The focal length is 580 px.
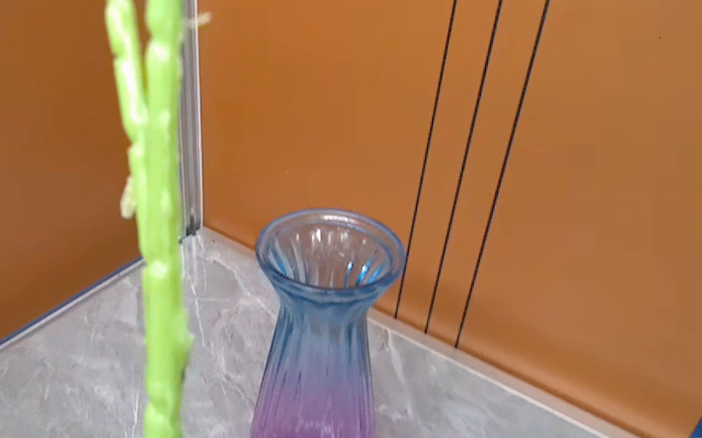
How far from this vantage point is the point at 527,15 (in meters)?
0.560

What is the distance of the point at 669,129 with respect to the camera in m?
0.546

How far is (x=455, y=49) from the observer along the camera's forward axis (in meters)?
0.599

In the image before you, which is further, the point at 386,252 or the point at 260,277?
the point at 260,277

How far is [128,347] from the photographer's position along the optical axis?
60.3 centimetres

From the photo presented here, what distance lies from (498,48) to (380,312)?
12.44 inches

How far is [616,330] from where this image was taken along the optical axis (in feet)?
2.051

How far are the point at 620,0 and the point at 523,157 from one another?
0.134m

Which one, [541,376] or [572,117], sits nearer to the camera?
[572,117]

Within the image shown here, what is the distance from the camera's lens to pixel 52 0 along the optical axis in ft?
1.898

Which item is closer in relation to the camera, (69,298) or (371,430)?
(371,430)

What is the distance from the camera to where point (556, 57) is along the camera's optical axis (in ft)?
1.843

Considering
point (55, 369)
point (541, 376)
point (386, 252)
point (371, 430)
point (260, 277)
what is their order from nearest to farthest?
point (386, 252)
point (371, 430)
point (55, 369)
point (541, 376)
point (260, 277)

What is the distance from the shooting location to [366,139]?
26.73 inches

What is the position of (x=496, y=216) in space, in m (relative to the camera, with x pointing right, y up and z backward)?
(0.129, 0.000, -0.639)

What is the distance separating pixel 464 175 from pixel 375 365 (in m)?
0.203

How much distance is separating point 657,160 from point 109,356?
523mm

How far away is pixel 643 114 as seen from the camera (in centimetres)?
54.9

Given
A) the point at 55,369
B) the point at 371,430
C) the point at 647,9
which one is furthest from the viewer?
the point at 55,369

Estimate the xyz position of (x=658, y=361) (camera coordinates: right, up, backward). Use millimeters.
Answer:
(254, -122, -618)

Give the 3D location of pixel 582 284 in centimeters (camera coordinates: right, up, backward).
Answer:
(19.7, -6.0, -62.4)

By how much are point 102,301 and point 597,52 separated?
0.544 metres

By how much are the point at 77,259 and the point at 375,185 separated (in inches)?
15.57
